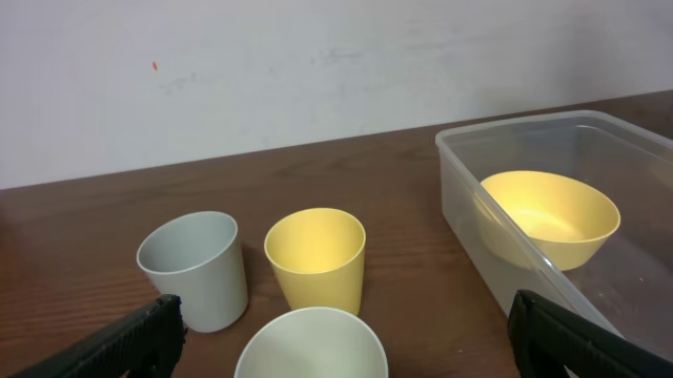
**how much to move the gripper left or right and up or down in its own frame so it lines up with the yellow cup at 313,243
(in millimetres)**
Left 22 millimetres, down 102 millimetres

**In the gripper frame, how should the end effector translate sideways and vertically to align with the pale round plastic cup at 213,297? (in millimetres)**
Left 97 millimetres, down 121 millimetres

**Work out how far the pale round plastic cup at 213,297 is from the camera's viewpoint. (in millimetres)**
266 millimetres

